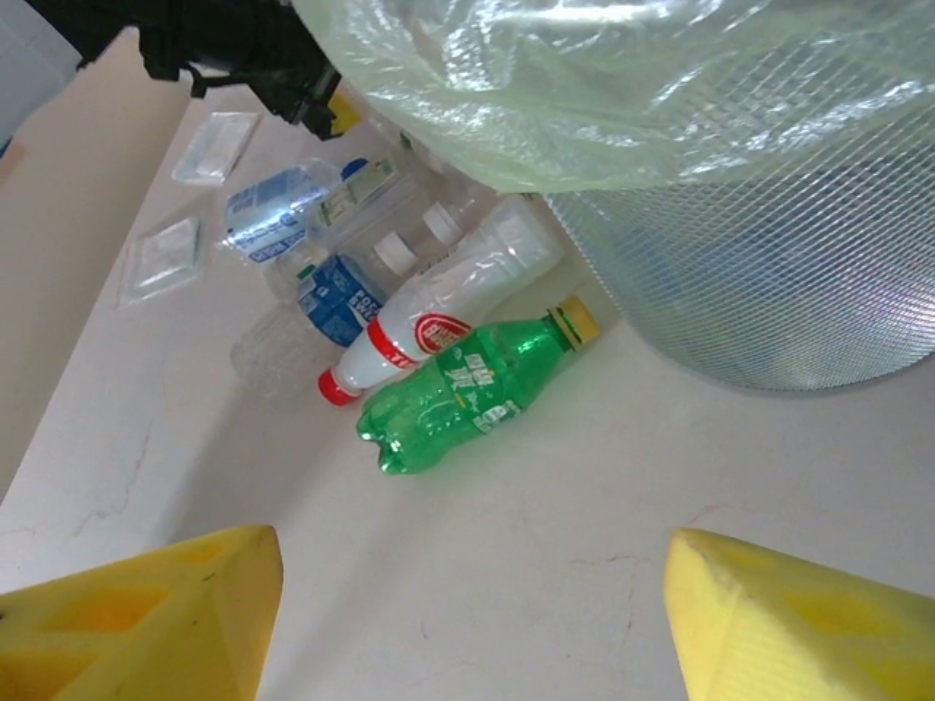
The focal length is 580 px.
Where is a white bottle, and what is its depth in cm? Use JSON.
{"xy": [512, 251], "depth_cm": 36.2}
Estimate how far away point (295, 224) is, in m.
0.506
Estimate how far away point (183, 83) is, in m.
0.802
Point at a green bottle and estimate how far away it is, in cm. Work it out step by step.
Pixel: (485, 380)
Edges: (379, 446), (590, 313)
Size in the image = sqrt((590 - 379)^2 + (446 - 313)^2) = 249 px
Actual size: about 15.4 cm
Distance from the camera = focal length * actual size / size in the image = 580 * 15.4 / 249 = 35.9 cm
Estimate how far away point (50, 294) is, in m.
0.685
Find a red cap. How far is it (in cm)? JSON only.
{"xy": [329, 387], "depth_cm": 42.9}
